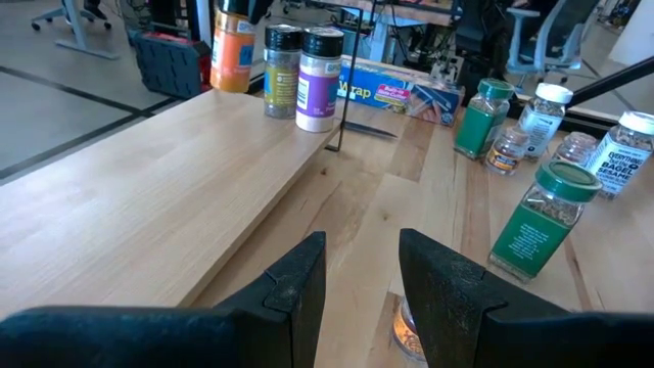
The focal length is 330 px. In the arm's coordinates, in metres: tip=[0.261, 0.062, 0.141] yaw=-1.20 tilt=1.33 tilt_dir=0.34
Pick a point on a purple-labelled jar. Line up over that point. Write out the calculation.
Purple-labelled jar: at (319, 66)
Where the gripper would land: below the image
Offset right in the image ≈ -0.020 m
Offset up in the image ≈ 0.292 m
Image right, in the arm's axes = (cos(yaw), sin(yaw)) = (cos(-1.20), sin(-1.20)) = (0.362, -0.932)
Image up, in the arm's axes = (-sin(yaw), cos(yaw)) = (0.932, 0.362)
Move = offset right × image right + offset up × image up = -0.020 × (0.362, -0.932) + 0.292 × (0.932, 0.362) = (0.265, 0.124) m
New position = tip + move = (0.261, 0.062) + (0.265, 0.124) = (0.526, 0.186) m
Distance to move = √(0.265² + 0.124²) = 0.293 m
Lined up before moving (within 0.02 m)? 0.293 ≥ 0.02, so no
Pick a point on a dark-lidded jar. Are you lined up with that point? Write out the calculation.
Dark-lidded jar: at (281, 62)
Where the gripper would land: below the image
Offset right in the image ≈ -0.065 m
Offset up in the image ≈ 0.317 m
Image right, in the arm's axes = (cos(yaw), sin(yaw)) = (cos(-1.20), sin(-1.20)) = (0.362, -0.932)
Image up, in the arm's axes = (-sin(yaw), cos(yaw)) = (0.932, 0.362)
Move = offset right × image right + offset up × image up = -0.065 × (0.362, -0.932) + 0.317 × (0.932, 0.362) = (0.272, 0.175) m
New position = tip + move = (0.261, 0.062) + (0.272, 0.175) = (0.533, 0.237) m
Distance to move = √(0.272² + 0.175²) = 0.323 m
Lined up (within 0.02 m)? 0.323 ≥ 0.02, so no
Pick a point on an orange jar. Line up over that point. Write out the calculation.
Orange jar: at (234, 50)
Where the gripper would land: below the image
Offset right in the image ≈ -0.119 m
Offset up in the image ≈ 0.320 m
Image right, in the arm's axes = (cos(yaw), sin(yaw)) = (cos(-1.20), sin(-1.20)) = (0.362, -0.932)
Image up, in the arm's axes = (-sin(yaw), cos(yaw)) = (0.932, 0.362)
Move = offset right × image right + offset up × image up = -0.119 × (0.362, -0.932) + 0.320 × (0.932, 0.362) = (0.255, 0.227) m
New position = tip + move = (0.261, 0.062) + (0.255, 0.227) = (0.516, 0.289) m
Distance to move = √(0.255² + 0.227²) = 0.341 m
Lined up before moving (within 0.02 m)? 0.341 ≥ 0.02, so no
